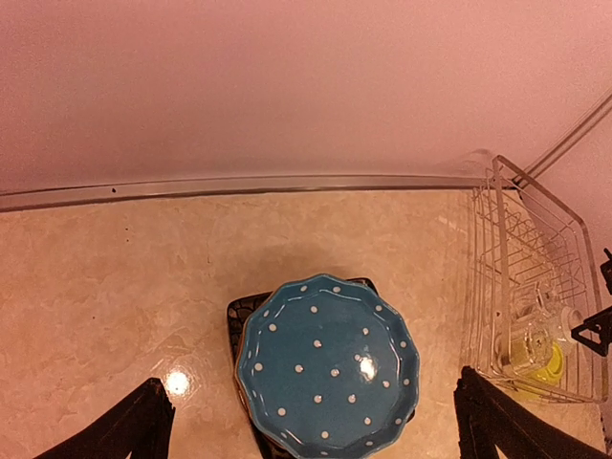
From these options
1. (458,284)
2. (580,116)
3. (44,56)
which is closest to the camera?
(44,56)

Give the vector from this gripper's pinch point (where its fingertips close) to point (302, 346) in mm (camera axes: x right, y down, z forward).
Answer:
(-6, 65, 230)

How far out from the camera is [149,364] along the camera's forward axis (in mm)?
312

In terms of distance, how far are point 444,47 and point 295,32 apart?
0.613ft

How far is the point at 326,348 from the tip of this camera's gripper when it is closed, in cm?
24.9

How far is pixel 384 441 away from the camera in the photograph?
0.928 ft

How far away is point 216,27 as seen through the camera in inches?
10.60

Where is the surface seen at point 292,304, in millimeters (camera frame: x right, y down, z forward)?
(-15, 77, 344)

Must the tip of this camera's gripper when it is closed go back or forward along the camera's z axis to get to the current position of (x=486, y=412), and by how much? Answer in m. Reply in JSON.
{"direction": "back", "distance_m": 0.022}

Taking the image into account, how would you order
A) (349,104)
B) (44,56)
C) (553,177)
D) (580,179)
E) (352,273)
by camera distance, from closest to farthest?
(44,56), (349,104), (352,273), (580,179), (553,177)

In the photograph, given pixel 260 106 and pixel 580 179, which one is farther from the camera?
pixel 580 179

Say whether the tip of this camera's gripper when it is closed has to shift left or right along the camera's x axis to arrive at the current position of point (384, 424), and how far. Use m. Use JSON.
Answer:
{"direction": "right", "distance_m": 0.079}

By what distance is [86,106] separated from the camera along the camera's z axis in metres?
0.295

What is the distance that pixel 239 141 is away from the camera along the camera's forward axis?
0.420 meters

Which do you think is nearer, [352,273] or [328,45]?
[328,45]

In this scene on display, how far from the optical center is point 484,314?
19.43 inches

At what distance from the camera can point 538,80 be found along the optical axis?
42.5cm

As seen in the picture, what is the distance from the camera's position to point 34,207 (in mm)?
352

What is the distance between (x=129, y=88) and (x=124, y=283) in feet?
0.705

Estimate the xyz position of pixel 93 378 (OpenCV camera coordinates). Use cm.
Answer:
(-22.5, 15.5, 28.3)

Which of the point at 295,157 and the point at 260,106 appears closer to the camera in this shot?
the point at 260,106

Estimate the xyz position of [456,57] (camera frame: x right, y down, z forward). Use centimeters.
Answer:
(19.2, -22.1, 36.6)

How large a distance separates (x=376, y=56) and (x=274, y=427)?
0.398m

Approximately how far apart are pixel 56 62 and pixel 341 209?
416 mm

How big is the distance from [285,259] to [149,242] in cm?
17.1

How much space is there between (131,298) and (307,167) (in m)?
0.314

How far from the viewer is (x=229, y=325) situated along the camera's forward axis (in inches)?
13.34
